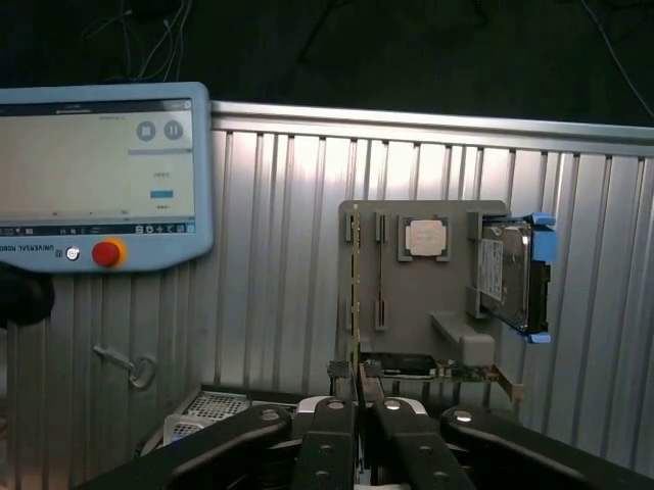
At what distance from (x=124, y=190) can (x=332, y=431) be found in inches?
19.27

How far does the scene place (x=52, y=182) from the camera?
50.0 centimetres

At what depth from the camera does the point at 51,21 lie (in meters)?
1.37

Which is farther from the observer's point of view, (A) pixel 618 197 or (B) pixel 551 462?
(A) pixel 618 197

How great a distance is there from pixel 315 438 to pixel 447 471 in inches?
1.12

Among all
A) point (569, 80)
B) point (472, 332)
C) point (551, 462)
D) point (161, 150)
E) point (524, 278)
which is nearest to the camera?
point (551, 462)

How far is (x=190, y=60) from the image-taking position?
1344 millimetres

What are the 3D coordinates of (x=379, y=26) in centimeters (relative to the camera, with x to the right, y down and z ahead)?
(17.3, -72.1, 128.4)

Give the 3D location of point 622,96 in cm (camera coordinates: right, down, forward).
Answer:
(96.6, -50.0, 129.3)

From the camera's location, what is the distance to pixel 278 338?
1.741ft

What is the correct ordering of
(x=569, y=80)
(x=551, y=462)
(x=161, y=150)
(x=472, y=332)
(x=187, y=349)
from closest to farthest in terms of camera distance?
(x=551, y=462) → (x=472, y=332) → (x=161, y=150) → (x=187, y=349) → (x=569, y=80)

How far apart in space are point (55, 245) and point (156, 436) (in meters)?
0.27

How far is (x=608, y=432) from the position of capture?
525 millimetres

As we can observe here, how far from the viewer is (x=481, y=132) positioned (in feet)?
1.66

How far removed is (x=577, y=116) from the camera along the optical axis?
1.29 metres

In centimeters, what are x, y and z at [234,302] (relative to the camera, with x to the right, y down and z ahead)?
(-12.0, 7.0, 53.1)

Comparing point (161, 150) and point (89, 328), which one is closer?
point (161, 150)

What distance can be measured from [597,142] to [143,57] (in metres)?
1.39

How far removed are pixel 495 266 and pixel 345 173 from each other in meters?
0.21

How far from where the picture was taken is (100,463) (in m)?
0.55

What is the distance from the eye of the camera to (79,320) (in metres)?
0.54

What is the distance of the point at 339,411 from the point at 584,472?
0.06 meters

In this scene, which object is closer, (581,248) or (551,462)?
(551,462)
